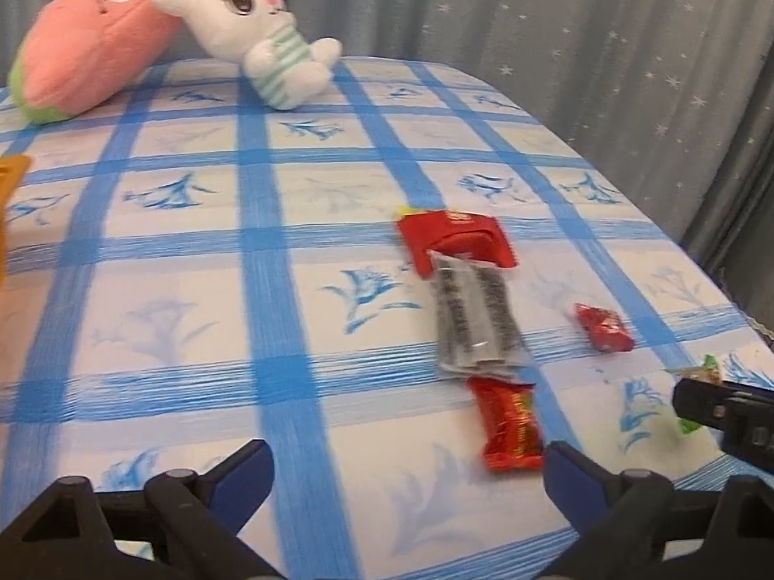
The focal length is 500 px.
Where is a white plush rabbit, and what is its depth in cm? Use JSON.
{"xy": [236, 16], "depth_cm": 34.3}
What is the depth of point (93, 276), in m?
0.239
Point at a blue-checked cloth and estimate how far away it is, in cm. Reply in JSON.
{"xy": [210, 279], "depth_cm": 25.5}
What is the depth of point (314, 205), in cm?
32.1
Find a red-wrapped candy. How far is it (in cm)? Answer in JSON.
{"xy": [513, 433], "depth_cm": 20.3}
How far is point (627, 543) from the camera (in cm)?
7.0
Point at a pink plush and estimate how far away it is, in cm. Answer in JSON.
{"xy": [89, 40], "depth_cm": 31.4}
